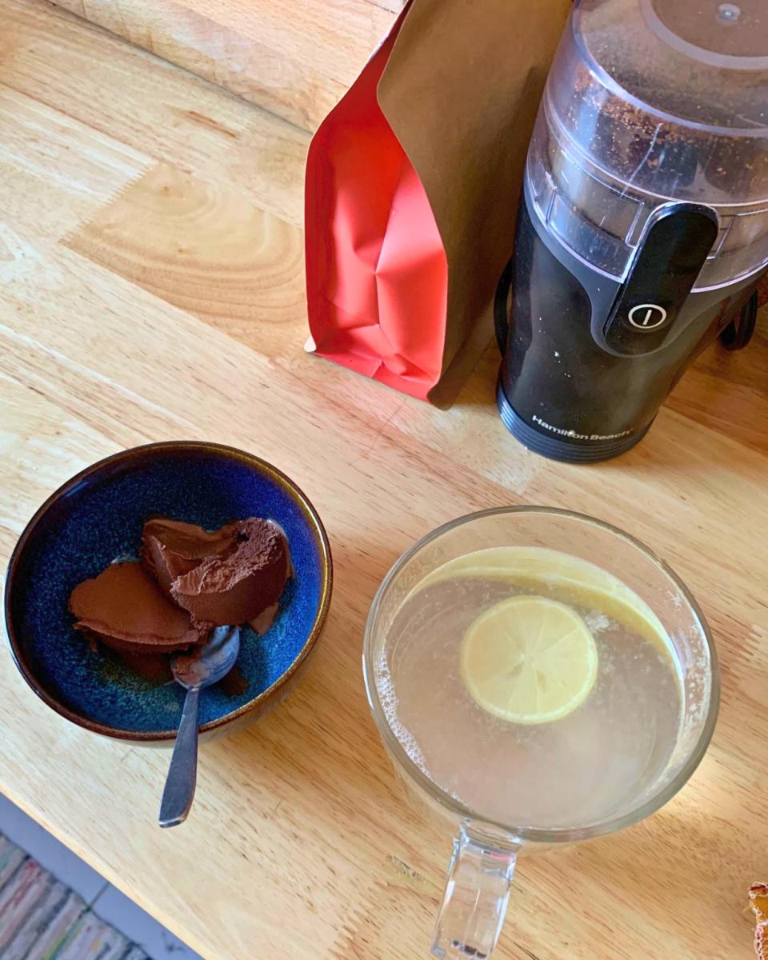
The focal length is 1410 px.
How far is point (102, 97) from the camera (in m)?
0.93
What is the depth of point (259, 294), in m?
0.84
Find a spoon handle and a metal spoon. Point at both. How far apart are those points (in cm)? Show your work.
Spoon handle: pixel (182, 765), depth ≈ 60.6 cm
Metal spoon: pixel (186, 734), depth ≈ 61.6 cm
Difference in the image plane ≈ 1.1 cm
Depth difference = 61.6 - 60.6 = 1.0 cm
Distance = √(difference in the image plane² + depth difference²) = √(1.1² + 1.0²) = 1.5 cm
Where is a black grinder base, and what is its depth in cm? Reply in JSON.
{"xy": [562, 445], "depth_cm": 76.9}
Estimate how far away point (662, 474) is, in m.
0.78
